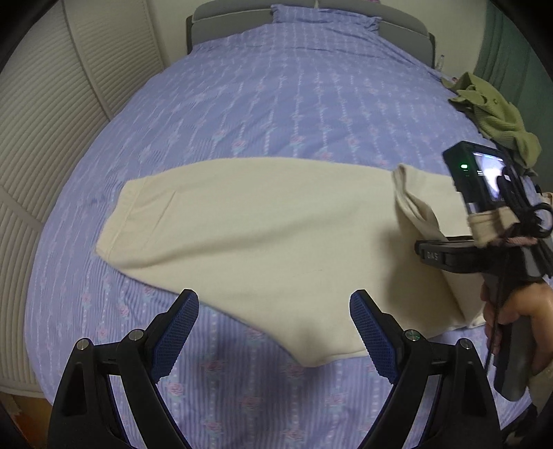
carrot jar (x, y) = not in the image
the spot at (339, 221) z-depth (cm) = 25.8
measured depth of the spot at (150, 98) (cm) = 53.9
bed (x, y) = (276, 103)
